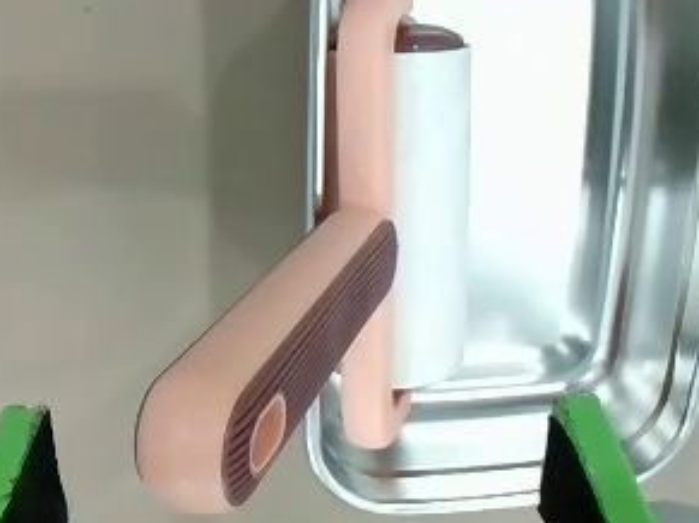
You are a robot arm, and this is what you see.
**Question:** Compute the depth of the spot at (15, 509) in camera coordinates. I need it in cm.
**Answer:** The depth is 11.0 cm.

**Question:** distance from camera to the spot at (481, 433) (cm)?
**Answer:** It's roughly 30.0 cm from the lens.

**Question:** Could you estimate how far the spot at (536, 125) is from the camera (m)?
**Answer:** It's roughly 0.285 m from the lens.

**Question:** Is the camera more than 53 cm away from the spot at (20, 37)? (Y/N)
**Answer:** N

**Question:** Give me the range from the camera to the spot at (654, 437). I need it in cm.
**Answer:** The camera is 27.6 cm from the spot at (654, 437).

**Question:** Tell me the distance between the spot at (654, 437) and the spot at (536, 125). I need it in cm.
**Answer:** It's about 11.2 cm.

